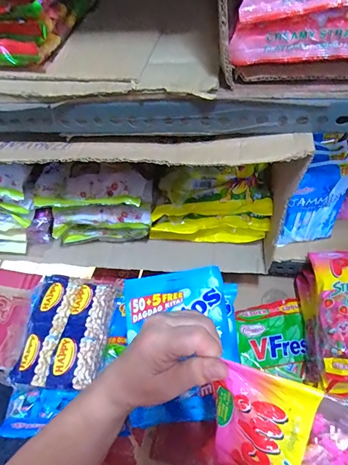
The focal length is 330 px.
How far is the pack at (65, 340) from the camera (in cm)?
45.4
